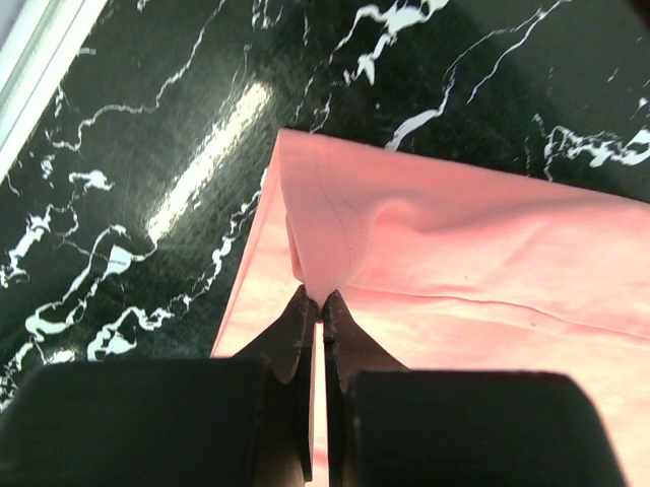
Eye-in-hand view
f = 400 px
**Question:** Tell me the distance from the camera to the pink t-shirt at (467,264). A rough figure will do.
**Answer:** About 213 millimetres.

**Question:** Compute the depth of the spot at (359,30) in camera coordinates. A rough figure will do.
**Answer:** About 189 millimetres.

**Question:** Looking at this photo, what's the depth of the spot at (618,147)? A rough figure will do.
**Answer:** About 209 millimetres.

